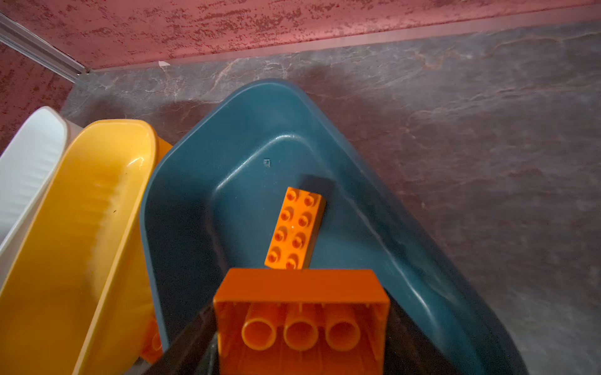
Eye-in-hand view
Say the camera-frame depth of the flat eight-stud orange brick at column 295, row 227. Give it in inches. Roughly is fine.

7

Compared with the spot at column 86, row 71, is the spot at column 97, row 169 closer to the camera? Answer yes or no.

yes

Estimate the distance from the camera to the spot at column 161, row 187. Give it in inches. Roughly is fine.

7

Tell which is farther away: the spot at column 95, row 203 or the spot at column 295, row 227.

spot at column 95, row 203

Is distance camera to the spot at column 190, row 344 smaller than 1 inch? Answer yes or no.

no

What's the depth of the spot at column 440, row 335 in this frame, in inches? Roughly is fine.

5

